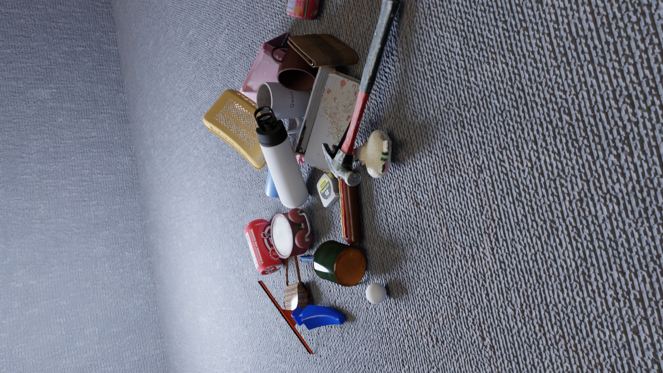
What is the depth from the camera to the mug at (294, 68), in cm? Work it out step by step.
Edges: (280, 62), (314, 80)
Actual size across the line of sight ≈ 8.4 cm
Apparent size = √((314 − 280)² + (80 − 62)²) = 38 px
Focal length ≈ 480 px
Depth = focal length × actual size / apparent size = 480 × 8.4 / 38 = 106.1 cm
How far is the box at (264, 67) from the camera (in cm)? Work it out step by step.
Edges: (285, 32), (251, 100)
Actual size across the line of sight ≈ 19.1 cm
Apparent size = √((285 − 251)² + (100 − 32)²) = 76 px
Depth = focal length × actual size / apparent size = 480 × 19.1 / 76 = 120.6 cm
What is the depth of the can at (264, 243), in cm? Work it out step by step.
Edges: (254, 219), (271, 272)
Actual size across the line of sight ≈ 15.2 cm
Apparent size = √((271 − 254)² + (272 − 219)²) = 56 px
Depth = focal length × actual size / apparent size = 480 × 15.2 / 56 = 130.3 cm
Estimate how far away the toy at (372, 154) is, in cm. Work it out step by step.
Edges: (355, 160), (384, 131)
Actual size across the line of sight ≈ 7.5 cm
Apparent size = √((384 − 355)² + (160 − 131)²) = 41 px
Depth = focal length × actual size / apparent size = 480 × 7.5 / 41 = 87.8 cm
